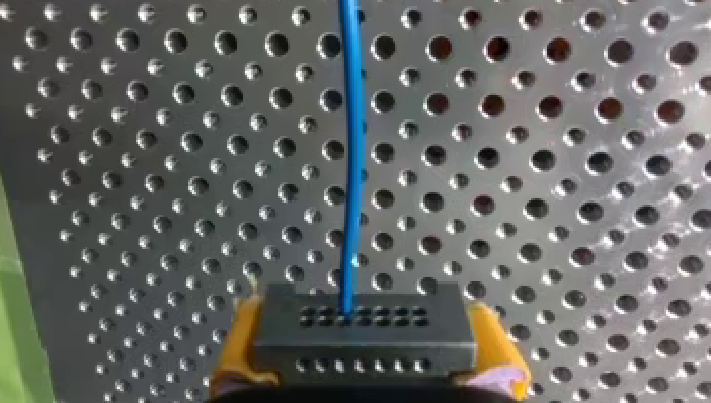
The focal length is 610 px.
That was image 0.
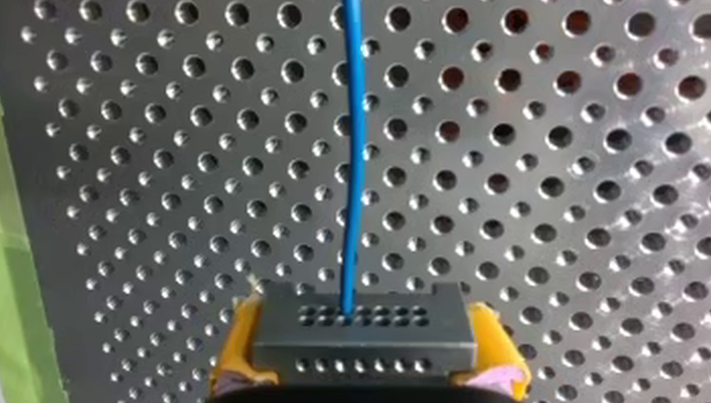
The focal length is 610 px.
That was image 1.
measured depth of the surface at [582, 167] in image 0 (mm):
229
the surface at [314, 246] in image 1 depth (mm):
268
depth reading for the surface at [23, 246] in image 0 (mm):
296
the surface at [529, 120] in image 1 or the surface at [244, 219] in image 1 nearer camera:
surface at [529, 120] in image 1
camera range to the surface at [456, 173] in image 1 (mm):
241
